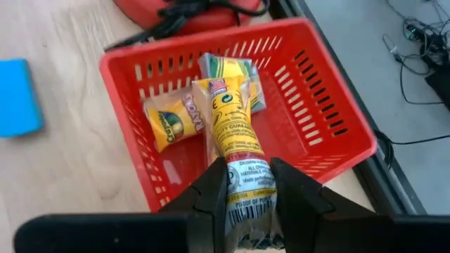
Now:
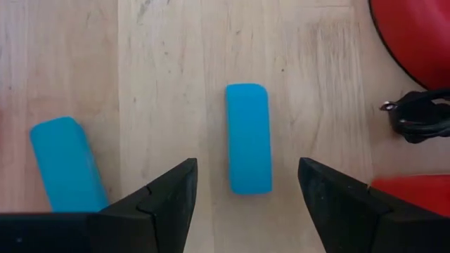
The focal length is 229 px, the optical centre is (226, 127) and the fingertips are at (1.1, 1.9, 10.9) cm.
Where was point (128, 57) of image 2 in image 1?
out of view
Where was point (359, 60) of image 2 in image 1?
[110, 30]
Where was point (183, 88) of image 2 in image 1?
out of view
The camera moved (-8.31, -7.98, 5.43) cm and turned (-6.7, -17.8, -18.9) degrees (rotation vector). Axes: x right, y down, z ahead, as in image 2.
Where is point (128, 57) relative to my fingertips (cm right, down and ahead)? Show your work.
Same point in image 1: out of view, so can't triangulate
Depth by eye ≈ 12.7 cm
Right of the camera = (x - centre x) × depth / focal length = (128 - 226) × 12.7 / 229 = -5.4 cm
Down from the camera = (y - centre y) × depth / focal length = (57 - 127) × 12.7 / 229 = -3.9 cm
From the fingertips = (right, down, depth) - fingertips = (-5.4, -3.9, 12.7) - (1.1, 1.9, 10.9) = (-6.5, -5.8, 1.8) cm
Is that point where the fingertips would close? no
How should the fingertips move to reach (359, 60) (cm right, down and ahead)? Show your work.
Same point in image 1: (110, 30)
Lens distortion: small
Without the rotation = (110, 30) rotated by (6.7, 17.8, 18.9) degrees = (224, -15)
Disparity in x = 224 - 359 = -135 px
Pixels from centre = 224 - 226 = -2 px
Depth = (focal length × move right - pixels from centre × move ahead) / disparity = (229 × (-8.31) - (-2) × 5.43) / (-135) = (-1902.99 - (-10.86)) / (-135) = -1892.13 / (-135) = 14.0 cm
Right of the camera = (x - centre x) × depth / focal length = (359 - 226) × 14.0 / 229 = 8.1 cm
Down from the camera = (y - centre y) × depth / focal length = (60 - 127) × 14.0 / 229 = -4.1 cm
From the fingertips = (right, down, depth) - fingertips = (8.1, -4.1, 14.0) - (1.1, 1.9, 10.9) = (7.0, -6.0, 3.1) cm
Is that point where the fingertips would close? no
